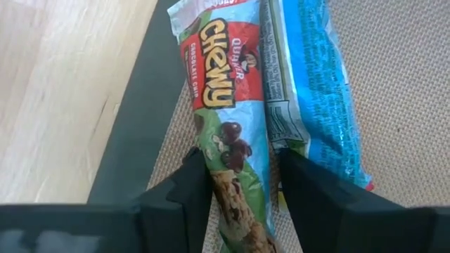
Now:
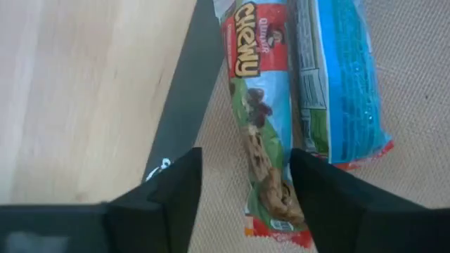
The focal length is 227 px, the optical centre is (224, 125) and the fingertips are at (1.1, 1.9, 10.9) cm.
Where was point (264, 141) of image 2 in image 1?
[244, 189]
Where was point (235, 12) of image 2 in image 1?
[201, 29]
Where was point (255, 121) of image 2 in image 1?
[231, 164]
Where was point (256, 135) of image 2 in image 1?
[233, 181]
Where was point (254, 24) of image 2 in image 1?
[226, 45]
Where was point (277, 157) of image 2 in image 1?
[260, 208]
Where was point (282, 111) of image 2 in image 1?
[260, 149]
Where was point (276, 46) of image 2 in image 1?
[251, 71]
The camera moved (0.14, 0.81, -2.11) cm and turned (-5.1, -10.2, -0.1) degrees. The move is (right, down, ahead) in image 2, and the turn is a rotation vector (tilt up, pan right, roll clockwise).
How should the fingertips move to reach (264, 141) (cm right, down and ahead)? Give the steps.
In image 1: (244, 189)
Lens distortion: small
With the camera's turn undone = (244, 189) rotated by (5.1, 10.2, 0.1) degrees = (285, 169)
Parallax in y = 169 - 141 = 28 px
Pixels from centre = 169 - 125 = 44 px
Depth = (focal length · move down - pixels from centre · move ahead) / parallax = (227 · 0.81 - 44 · (-2.11)) / 28 = (183.87 - (-92.84)) / 28 = 276.71 / 28 = 9.9 cm
Right of the camera = (x - centre x) · depth / focal length = (264 - 224) · 9.9 / 227 = 1.7 cm
Down from the camera = (y - centre y) · depth / focal length = (141 - 125) · 9.9 / 227 = 0.7 cm
From the fingertips = (right, down, depth) - fingertips = (1.7, 0.7, 9.9) - (1.1, 1.9, 10.9) = (0.6, -1.2, -1.0) cm
Between the fingers? maybe
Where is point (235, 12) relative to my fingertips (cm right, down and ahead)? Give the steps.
In image 1: (201, 29)
Lens distortion: small
With the camera's turn undone = (201, 29) rotated by (5.1, 10.2, 0.1) degrees = (242, 4)
Parallax in y = 4 - 12 = -8 px, too small to triangulate
Depth ≈ 10.1 cm
Right of the camera = (x - centre x) · depth / focal length = (235 - 224) · 10.1 / 227 = 0.5 cm
Down from the camera = (y - centre y) · depth / focal length = (12 - 125) · 10.1 / 227 = -5.0 cm
From the fingertips = (right, down, depth) - fingertips = (0.5, -5.0, 10.1) - (1.1, 1.9, 10.9) = (-0.6, -6.9, -0.8) cm
Between the fingers? no
